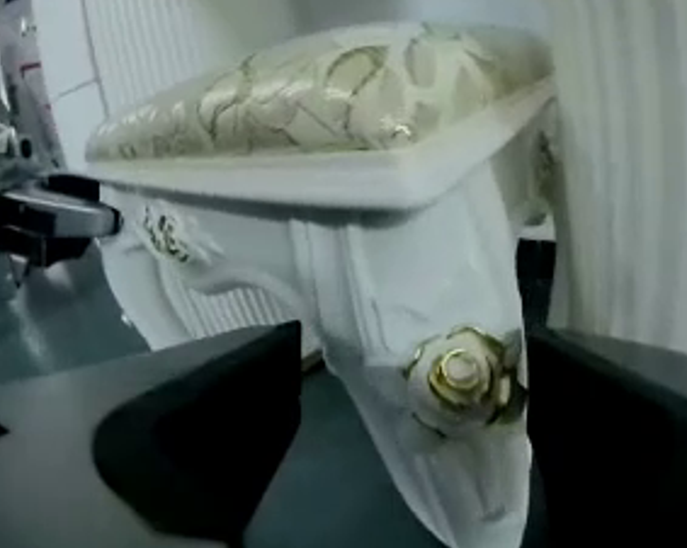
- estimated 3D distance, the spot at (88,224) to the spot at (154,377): 251 millimetres
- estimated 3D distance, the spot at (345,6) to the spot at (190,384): 684 millimetres
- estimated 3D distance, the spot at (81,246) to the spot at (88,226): 50 millimetres
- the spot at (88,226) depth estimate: 260 millimetres
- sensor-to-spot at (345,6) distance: 541 millimetres
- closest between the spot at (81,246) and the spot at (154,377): The spot at (154,377)
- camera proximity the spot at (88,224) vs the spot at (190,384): The spot at (190,384)
